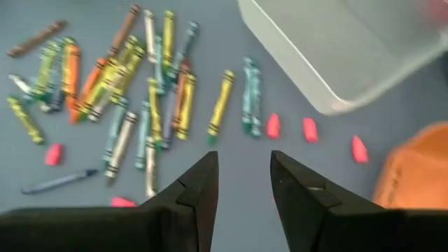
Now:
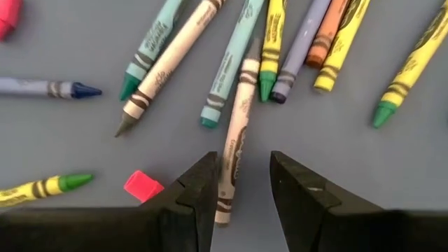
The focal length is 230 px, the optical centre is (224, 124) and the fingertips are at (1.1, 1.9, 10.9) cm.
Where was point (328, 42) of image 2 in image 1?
[177, 119]
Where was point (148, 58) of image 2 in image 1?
[110, 151]
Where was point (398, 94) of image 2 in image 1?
[214, 130]
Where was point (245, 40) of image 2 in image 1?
[144, 130]
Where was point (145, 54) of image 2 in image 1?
[108, 150]
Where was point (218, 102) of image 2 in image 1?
[140, 159]
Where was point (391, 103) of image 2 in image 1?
[211, 135]
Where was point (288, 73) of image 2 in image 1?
[164, 137]
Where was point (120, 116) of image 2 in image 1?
[106, 178]
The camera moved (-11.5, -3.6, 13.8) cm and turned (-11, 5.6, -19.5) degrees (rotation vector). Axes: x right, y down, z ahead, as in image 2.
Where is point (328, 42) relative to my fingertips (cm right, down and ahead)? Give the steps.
In image 1: (177, 119)
Lens distortion: small
With the camera's turn undone = (177, 119) rotated by (11, -5.6, 19.5) degrees = (164, 54)
Shift in x = 164 - 328 = -164 px
Pixels from centre = 164 - 224 = -60 px
Depth = (focal length * move right - pixels from centre * move ahead) / shift = (230 * (-11.5) - (-60) * 13.8) / (-164) = (-2645 - (-828)) / (-164) = -1817 / (-164) = 11.1 cm
Right of the camera = (x - centre x) * depth / focal length = (328 - 224) * 11.1 / 230 = 5.0 cm
Down from the camera = (y - centre y) * depth / focal length = (42 - 124) * 11.1 / 230 = -4.0 cm
Offset = (right, down, depth) - fingertips = (5.0, -4.0, 11.1) - (1.1, 1.9, 10.9) = (3.9, -5.9, 0.2) cm
Is that point where the fingertips would close? no
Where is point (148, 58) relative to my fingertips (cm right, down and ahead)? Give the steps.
In image 1: (110, 151)
Lens distortion: small
With the camera's turn undone = (110, 151) rotated by (11, -5.6, 19.5) degrees = (84, 61)
Shift in x = 84 - 148 = -64 px
Pixels from centre = 84 - 224 = -140 px
Depth = (focal length * move right - pixels from centre * move ahead) / shift = (230 * (-11.5) - (-140) * 13.8) / (-64) = (-2645 - (-1932)) / (-64) = -713 / (-64) = 11.1 cm
Right of the camera = (x - centre x) * depth / focal length = (148 - 224) * 11.1 / 230 = -3.7 cm
Down from the camera = (y - centre y) * depth / focal length = (58 - 124) * 11.1 / 230 = -3.2 cm
Offset = (right, down, depth) - fingertips = (-3.7, -3.2, 11.1) - (1.1, 1.9, 10.9) = (-4.8, -5.1, 0.2) cm
Is that point where the fingertips would close? no
